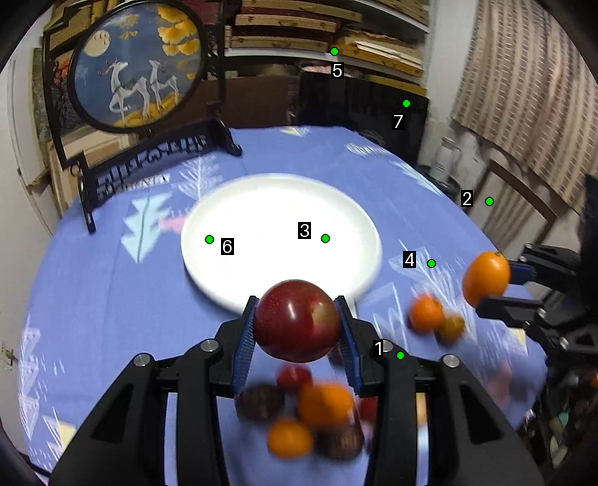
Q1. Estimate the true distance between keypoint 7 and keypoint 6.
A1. A string stretched from keypoint 7 to keypoint 6 would measure 1518 millimetres.

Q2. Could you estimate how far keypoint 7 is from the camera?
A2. In camera coordinates, keypoint 7 has a depth of 1158 millimetres.

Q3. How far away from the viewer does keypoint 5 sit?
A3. Keypoint 5 sits 950 millimetres from the camera.

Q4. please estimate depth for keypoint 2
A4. Keypoint 2 is at a depth of 892 millimetres.

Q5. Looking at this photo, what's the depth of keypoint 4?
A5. Looking through the camera, keypoint 4 is about 309 millimetres away.

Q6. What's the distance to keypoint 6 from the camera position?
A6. The range from the camera to keypoint 6 is 285 millimetres.

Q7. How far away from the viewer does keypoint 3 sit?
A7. Looking through the camera, keypoint 3 is about 320 millimetres away.

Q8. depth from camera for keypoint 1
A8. In this image, the depth of keypoint 1 is roughly 69 millimetres.

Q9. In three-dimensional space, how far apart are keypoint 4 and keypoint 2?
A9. Taking depth into account, keypoint 4 and keypoint 2 are 1047 millimetres apart.

